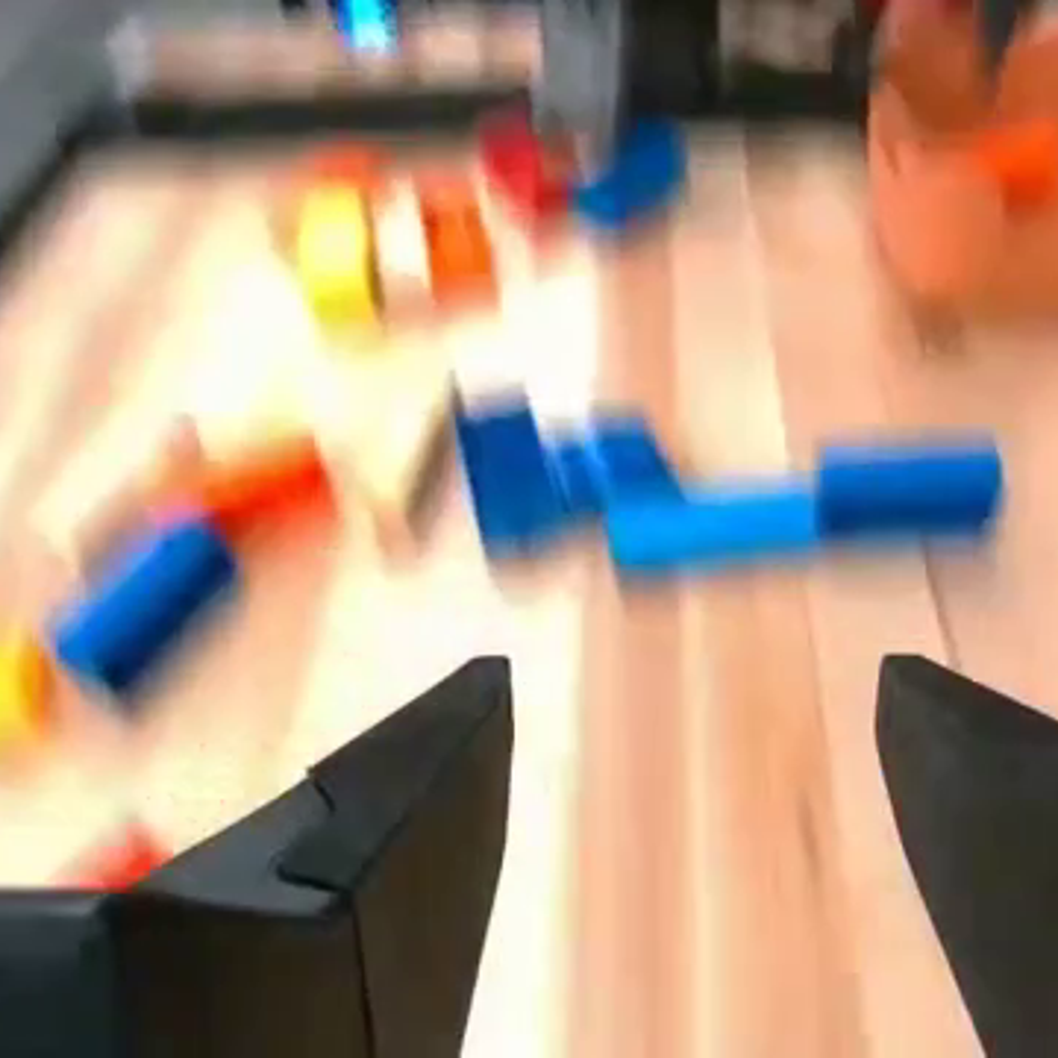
Q1. Estimate the blue block at pixel <174, 571>'s real width, not how big it looks in the image. I need it in cm. Round it.
A1. 3

Q2. What distance is the blue block at pixel <174, 571> from the camera at, in cm? Round it.
A2. 33

Q3. Length of the blue block at pixel <174, 571>, in cm? Round it.
A3. 6

